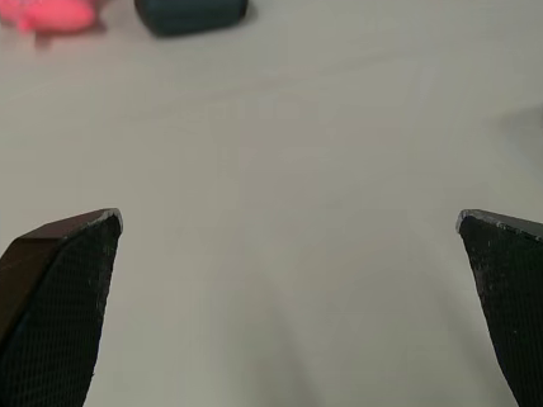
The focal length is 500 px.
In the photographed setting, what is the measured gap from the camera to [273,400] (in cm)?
19.8

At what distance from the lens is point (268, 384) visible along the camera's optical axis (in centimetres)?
20.2

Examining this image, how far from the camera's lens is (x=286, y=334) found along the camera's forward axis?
0.713ft

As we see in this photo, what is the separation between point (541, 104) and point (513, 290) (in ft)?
0.912

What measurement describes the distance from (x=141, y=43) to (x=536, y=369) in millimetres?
392

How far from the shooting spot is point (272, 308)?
0.226 meters

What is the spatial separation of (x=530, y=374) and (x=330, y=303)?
0.484 ft

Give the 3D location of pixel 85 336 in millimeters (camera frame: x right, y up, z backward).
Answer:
(-30, -22, -81)

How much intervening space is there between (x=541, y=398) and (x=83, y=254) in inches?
2.92

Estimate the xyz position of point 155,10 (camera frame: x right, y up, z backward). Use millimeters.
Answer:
(-94, 156, -396)

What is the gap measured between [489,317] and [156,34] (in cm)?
38.5

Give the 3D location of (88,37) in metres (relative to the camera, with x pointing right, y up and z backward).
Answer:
(-0.156, 0.142, -0.415)

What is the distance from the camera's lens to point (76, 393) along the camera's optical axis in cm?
7.6

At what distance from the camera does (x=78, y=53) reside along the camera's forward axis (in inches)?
15.65

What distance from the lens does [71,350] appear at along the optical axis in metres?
0.074

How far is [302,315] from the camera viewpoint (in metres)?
0.223

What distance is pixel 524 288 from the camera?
0.083 meters

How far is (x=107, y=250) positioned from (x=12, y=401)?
38mm
